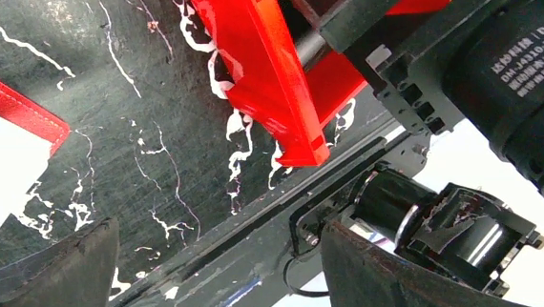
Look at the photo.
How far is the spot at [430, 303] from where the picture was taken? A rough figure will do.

8cm

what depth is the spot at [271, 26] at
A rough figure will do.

17cm

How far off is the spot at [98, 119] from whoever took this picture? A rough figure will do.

21cm

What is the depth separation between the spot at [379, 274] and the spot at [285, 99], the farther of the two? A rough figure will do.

10cm

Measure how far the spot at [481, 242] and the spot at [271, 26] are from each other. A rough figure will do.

26cm

